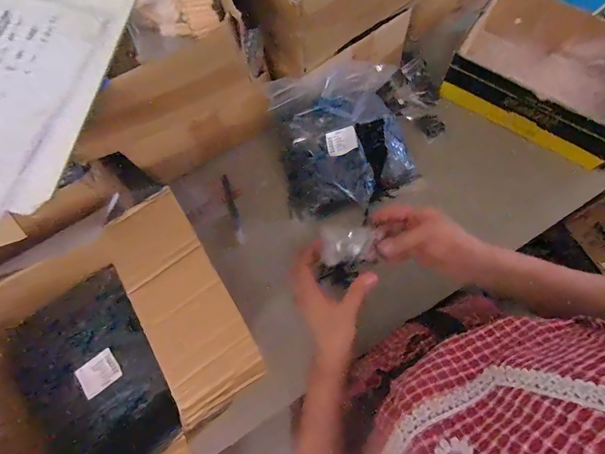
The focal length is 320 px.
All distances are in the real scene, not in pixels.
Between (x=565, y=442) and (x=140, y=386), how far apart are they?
0.45 metres

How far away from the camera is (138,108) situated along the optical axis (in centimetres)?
49.0

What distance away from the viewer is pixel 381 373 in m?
0.37

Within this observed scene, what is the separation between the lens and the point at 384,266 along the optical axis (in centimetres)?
40.2

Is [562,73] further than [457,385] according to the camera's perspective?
Yes

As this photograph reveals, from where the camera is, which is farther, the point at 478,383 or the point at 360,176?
the point at 360,176

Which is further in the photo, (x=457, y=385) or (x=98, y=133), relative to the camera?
(x=98, y=133)

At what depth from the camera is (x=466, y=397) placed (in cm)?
25.3

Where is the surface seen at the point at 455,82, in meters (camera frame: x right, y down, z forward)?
(0.276, -0.260, 0.555)

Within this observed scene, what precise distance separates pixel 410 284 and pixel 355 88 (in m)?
0.33

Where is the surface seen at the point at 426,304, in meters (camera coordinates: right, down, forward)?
(0.152, 0.094, 0.387)

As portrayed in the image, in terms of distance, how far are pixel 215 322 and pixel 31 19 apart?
0.34 meters

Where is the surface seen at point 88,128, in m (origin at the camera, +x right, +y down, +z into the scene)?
(-0.292, -0.136, 0.463)

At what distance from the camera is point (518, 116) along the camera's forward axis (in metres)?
0.53

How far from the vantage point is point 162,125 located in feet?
1.67

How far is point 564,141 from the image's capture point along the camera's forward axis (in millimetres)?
515

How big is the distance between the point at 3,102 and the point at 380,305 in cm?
42.3

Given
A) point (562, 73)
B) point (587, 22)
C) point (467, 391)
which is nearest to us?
point (467, 391)

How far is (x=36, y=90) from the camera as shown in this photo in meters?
0.30

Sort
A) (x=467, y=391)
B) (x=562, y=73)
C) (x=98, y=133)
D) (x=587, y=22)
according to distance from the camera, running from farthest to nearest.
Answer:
1. (x=562, y=73)
2. (x=587, y=22)
3. (x=98, y=133)
4. (x=467, y=391)

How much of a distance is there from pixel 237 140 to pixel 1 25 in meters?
0.29

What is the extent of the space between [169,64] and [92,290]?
0.34 metres

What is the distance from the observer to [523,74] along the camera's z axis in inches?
26.23
